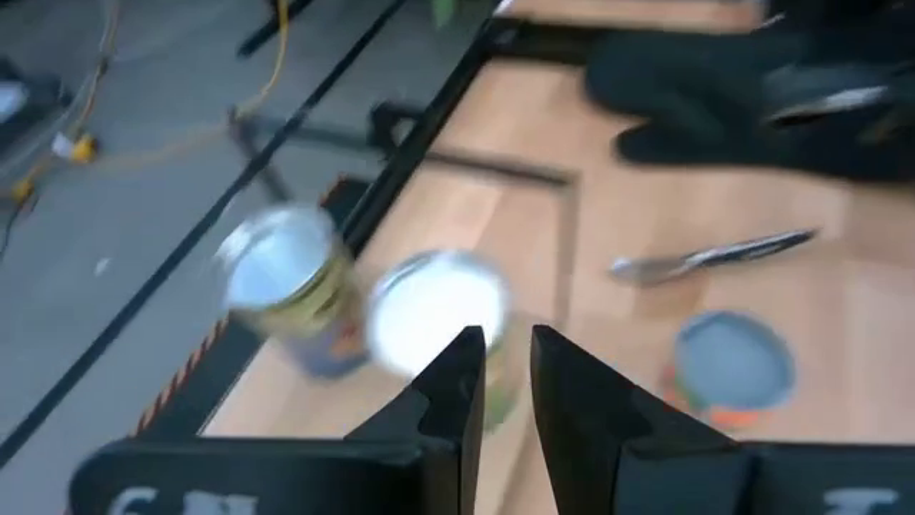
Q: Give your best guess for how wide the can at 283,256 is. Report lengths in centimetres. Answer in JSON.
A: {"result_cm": 6.9}
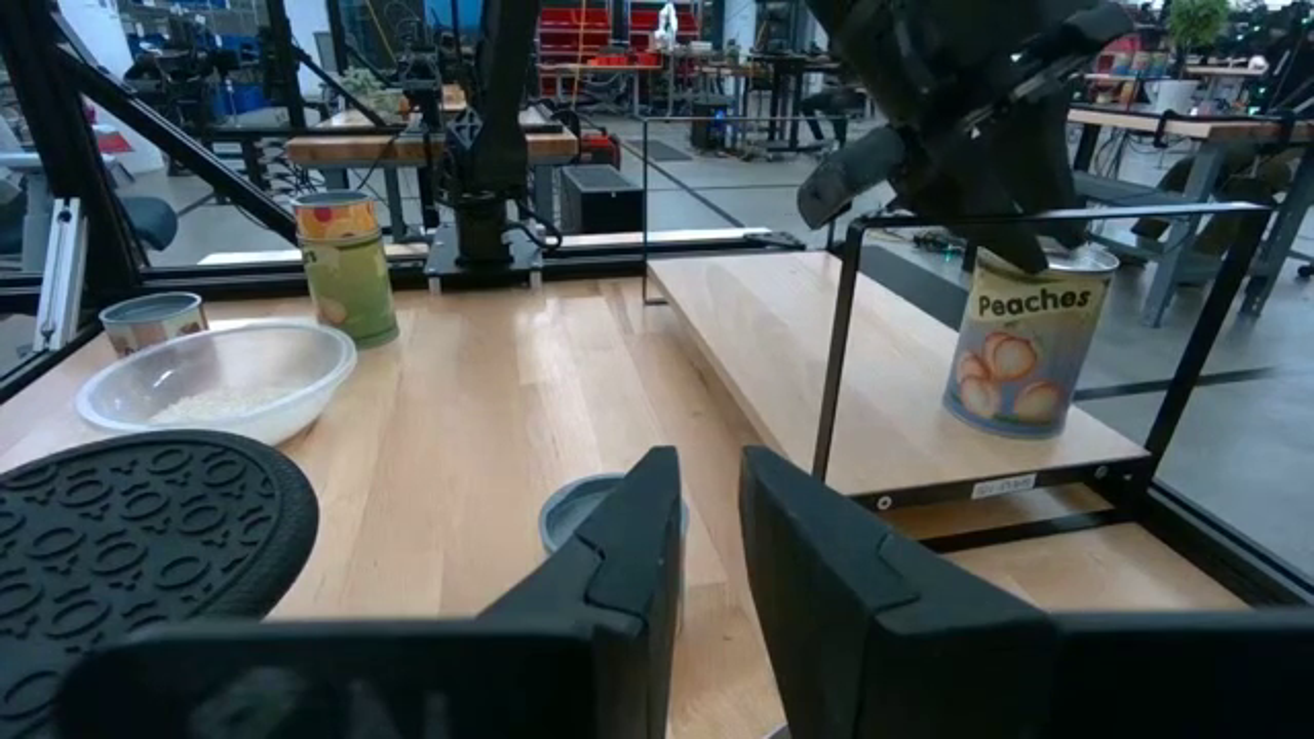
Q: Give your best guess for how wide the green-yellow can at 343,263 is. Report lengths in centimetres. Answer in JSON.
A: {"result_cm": 6.1}
